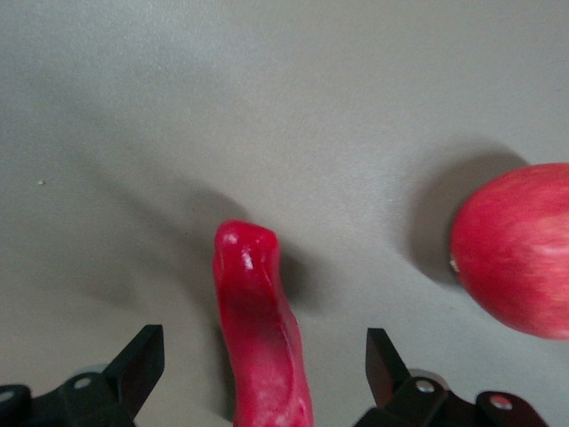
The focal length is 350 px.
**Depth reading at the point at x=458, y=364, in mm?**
196 mm

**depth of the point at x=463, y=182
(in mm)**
175 mm

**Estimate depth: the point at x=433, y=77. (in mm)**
163 mm

